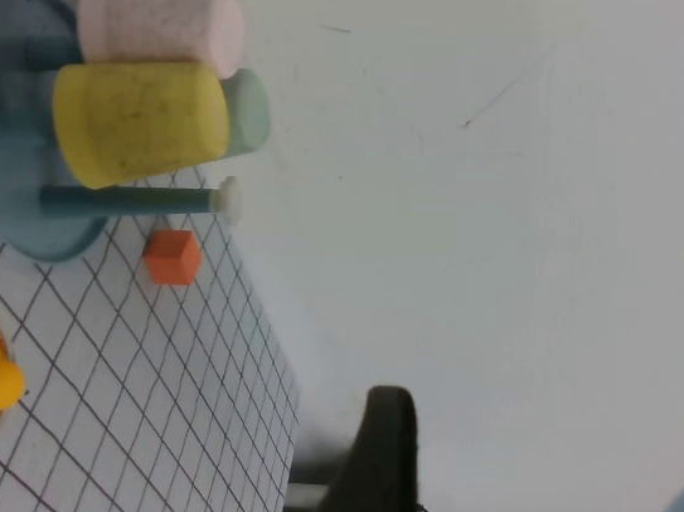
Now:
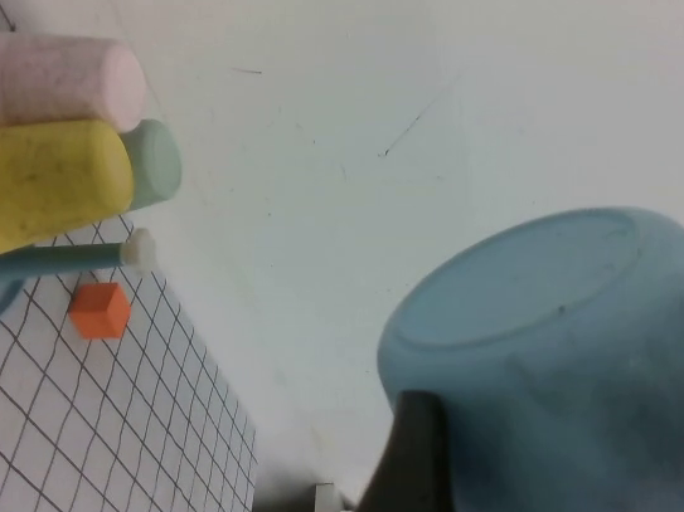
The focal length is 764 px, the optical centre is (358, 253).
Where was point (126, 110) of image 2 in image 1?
[227, 56]
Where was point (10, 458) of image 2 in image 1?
[82, 391]
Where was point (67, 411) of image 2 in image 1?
[135, 352]
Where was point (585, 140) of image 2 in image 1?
[675, 125]
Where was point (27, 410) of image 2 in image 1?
[100, 347]
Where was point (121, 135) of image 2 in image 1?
[221, 81]
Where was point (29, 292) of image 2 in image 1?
[109, 232]
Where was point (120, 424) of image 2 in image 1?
[181, 370]
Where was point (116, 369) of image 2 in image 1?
[181, 316]
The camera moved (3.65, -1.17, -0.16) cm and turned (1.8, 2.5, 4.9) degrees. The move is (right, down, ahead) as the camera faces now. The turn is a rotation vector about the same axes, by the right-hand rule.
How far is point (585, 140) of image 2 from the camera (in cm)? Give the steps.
Match in image 1: (675, 125)
Lens distortion: small
Without the rotation = (675, 125) rotated by (-1.8, -2.5, -4.9) degrees = (624, 127)
Parallax in x = 624 - 585 = 39 px
Pixels from centre = 624 - 358 = 266 px
Depth = (focal length * move right - pixels from centre * move ahead) / parallax = (764 * 3.65 - 266 * (-0.16)) / 39 = (2788.6 - (-42.56)) / 39 = 2831.16 / 39 = 72.6 cm
